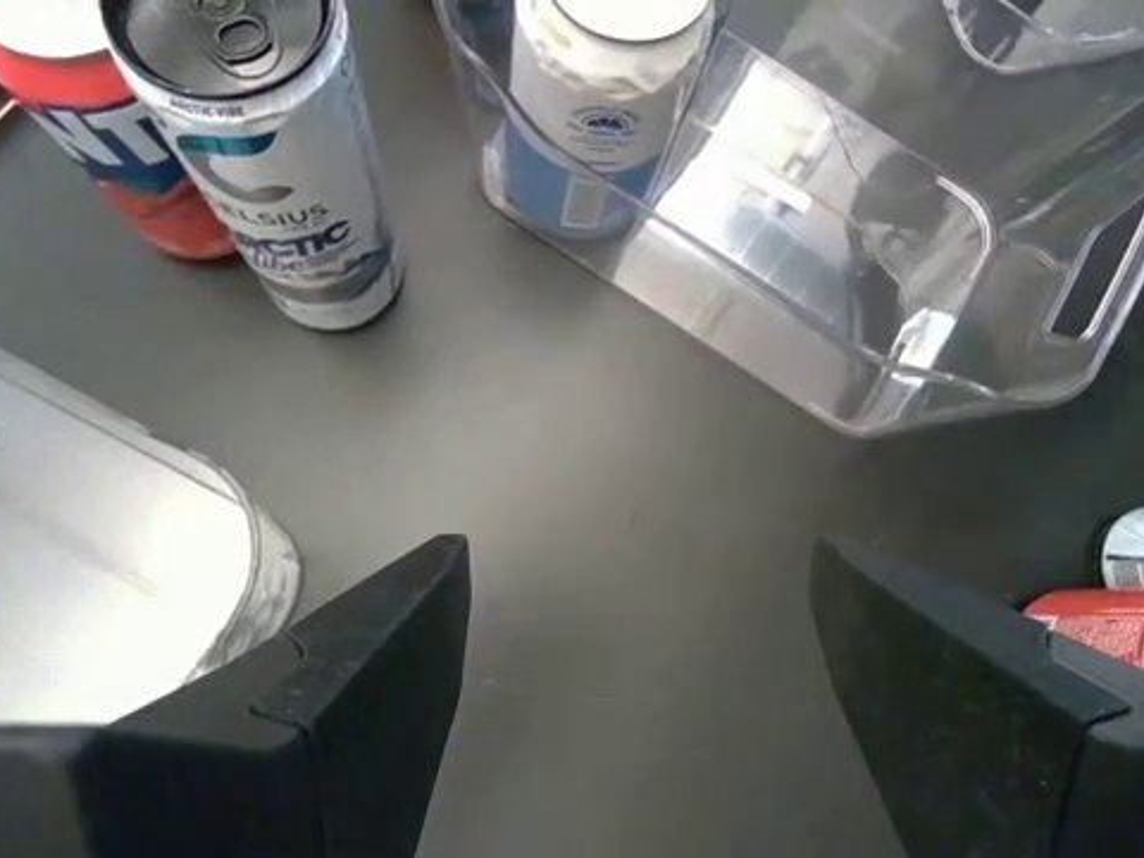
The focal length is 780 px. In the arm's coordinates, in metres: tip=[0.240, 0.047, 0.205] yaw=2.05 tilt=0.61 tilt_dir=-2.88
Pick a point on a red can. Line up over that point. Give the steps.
Red can: pixel (39, 36)
Going straight down, the gripper lands at: (533, 610)
Offset right in the image: about -0.149 m
Offset up in the image: about 0.152 m
Image right, in the arm's axes = (cos(yaw), sin(yaw)) = (cos(2.05), sin(2.05)) = (-0.461, 0.887)
Image up, in the arm's axes = (-sin(yaw), cos(yaw)) = (-0.887, -0.461)
Move = offset right * image right + offset up * image up = -0.149 * (-0.461, 0.887) + 0.152 * (-0.887, -0.461) = (-0.066, -0.202) m
Goal = tip + move = (0.240, 0.047) + (-0.066, -0.202) = (0.174, -0.155) m
Length of the move = sqrt((-0.066)^2 + (-0.202)^2) = 0.213 m
Lined up to begin with (within 0.02 m)? 0.213 >= 0.02, so no
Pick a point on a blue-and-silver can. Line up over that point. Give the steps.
Blue-and-silver can: pixel (239, 70)
Going straight down, the gripper lands at: (533, 610)
Offset right in the image: about -0.085 m
Offset up in the image: about 0.123 m
Image right, in the arm's axes = (cos(yaw), sin(yaw)) = (cos(2.05), sin(2.05)) = (-0.461, 0.887)
Image up, in the arm's axes = (-sin(yaw), cos(yaw)) = (-0.887, -0.461)
Move = offset right * image right + offset up * image up = -0.085 * (-0.461, 0.887) + 0.123 * (-0.887, -0.461) = (-0.070, -0.132) m
Goal = tip + move = (0.240, 0.047) + (-0.070, -0.132) = (0.170, -0.085) m
Length of the move = sqrt((-0.070)^2 + (-0.132)^2) = 0.149 m
Lined up to begin with (within 0.02 m)? 0.149 >= 0.02, so no
